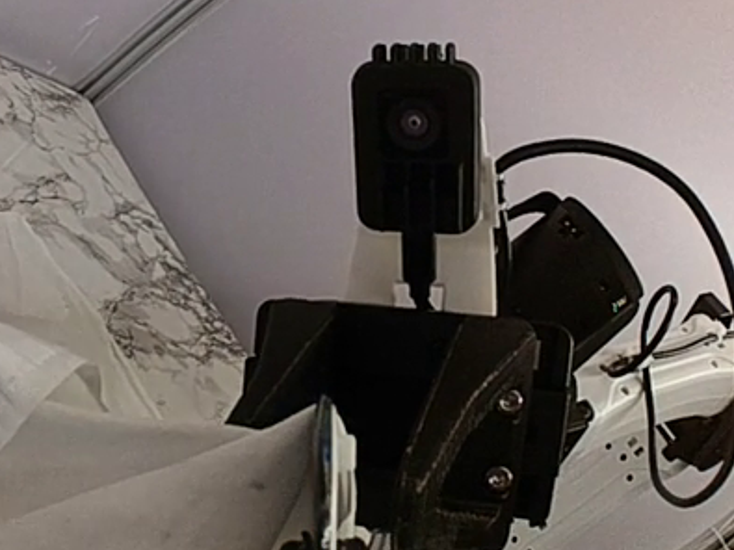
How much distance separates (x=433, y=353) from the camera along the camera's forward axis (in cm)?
17.6

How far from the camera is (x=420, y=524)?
11.2cm

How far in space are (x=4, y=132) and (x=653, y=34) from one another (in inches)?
30.82

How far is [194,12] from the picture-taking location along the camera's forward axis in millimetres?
805

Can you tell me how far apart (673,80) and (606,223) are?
0.702 feet

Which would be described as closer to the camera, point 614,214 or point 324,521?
point 324,521

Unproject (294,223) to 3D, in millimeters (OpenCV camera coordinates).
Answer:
(-92, -65, 792)

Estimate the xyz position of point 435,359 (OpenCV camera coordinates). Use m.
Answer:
(0.020, 0.024, 0.177)

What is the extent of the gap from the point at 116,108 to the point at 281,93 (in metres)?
0.252

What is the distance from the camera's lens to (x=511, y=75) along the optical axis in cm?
75.7

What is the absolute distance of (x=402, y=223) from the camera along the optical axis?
0.180 m

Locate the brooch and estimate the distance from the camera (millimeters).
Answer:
(326,469), 97 millimeters

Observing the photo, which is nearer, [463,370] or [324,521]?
[324,521]

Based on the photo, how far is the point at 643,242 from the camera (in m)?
0.736

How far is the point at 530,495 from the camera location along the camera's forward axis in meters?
0.183

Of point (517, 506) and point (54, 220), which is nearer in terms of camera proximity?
point (517, 506)

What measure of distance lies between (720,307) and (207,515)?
1.433ft

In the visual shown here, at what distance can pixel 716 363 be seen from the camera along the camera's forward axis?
1.241 feet
